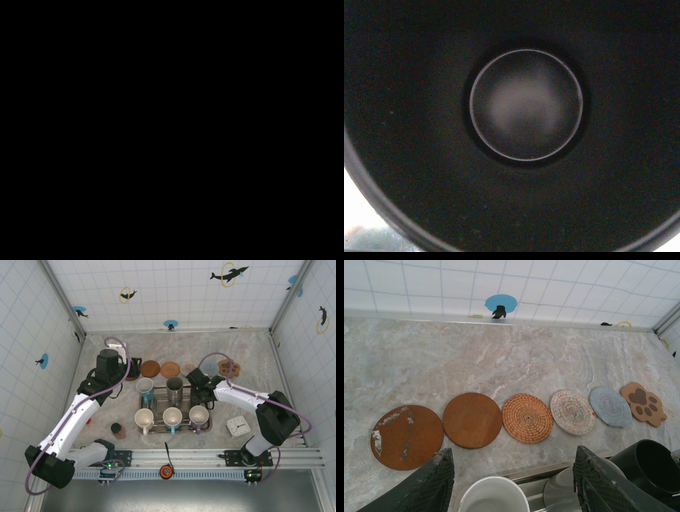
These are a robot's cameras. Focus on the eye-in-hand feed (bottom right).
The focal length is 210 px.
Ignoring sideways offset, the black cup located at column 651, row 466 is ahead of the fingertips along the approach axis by 0.165 m.
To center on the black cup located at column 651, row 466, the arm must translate right.
